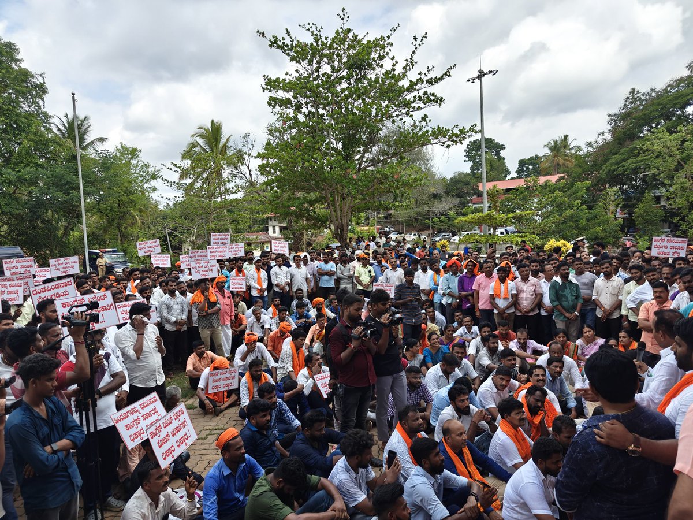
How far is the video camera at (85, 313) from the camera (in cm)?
374.4
